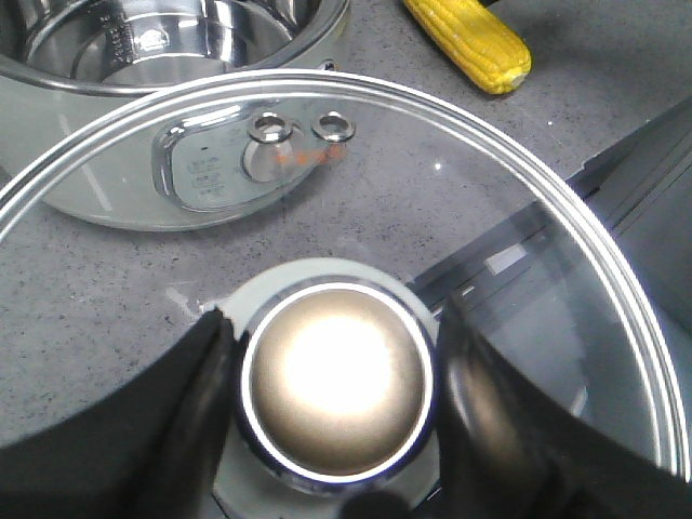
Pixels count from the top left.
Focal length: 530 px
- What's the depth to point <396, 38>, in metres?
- 0.510 m
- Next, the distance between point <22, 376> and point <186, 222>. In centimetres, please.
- 12.5 cm
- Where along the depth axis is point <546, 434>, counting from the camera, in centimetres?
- 7.6 cm
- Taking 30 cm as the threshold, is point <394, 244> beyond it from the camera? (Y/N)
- Y
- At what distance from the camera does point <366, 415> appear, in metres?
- 0.105 m
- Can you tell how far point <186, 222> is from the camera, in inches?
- 12.8 in
